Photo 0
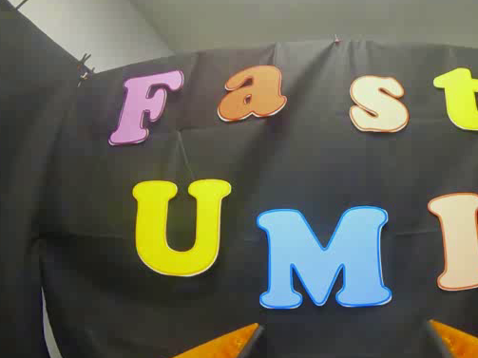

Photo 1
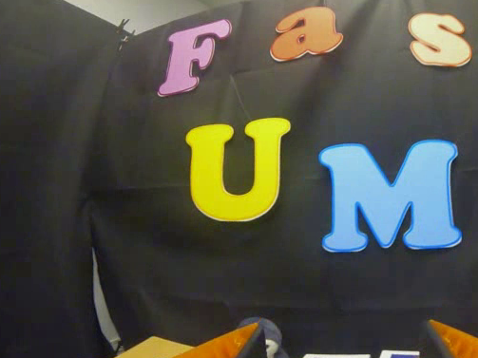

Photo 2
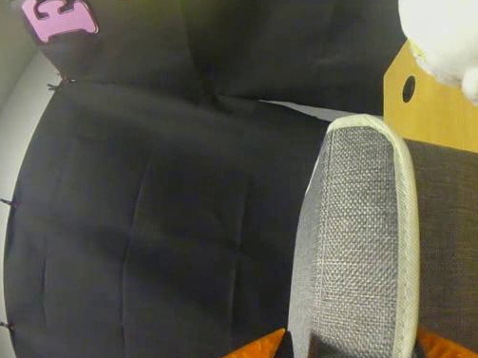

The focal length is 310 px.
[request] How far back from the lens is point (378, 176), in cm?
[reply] 12.8 cm
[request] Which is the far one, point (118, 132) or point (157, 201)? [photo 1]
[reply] point (118, 132)
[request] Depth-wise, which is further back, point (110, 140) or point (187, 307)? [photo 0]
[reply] point (110, 140)
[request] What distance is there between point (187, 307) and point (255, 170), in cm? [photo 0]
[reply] 50.6 cm
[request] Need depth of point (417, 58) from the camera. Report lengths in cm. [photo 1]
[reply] 73.7 cm
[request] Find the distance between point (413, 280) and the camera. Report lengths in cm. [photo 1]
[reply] 63.6 cm
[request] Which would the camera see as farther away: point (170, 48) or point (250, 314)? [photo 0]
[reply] point (170, 48)
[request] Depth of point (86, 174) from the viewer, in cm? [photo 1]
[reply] 122.6 cm
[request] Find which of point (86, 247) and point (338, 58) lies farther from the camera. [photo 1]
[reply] point (86, 247)
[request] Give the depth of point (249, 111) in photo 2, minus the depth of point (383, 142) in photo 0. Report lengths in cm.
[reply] 23.5 cm
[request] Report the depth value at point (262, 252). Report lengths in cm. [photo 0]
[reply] 83.5 cm
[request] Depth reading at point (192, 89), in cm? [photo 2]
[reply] 112.7 cm
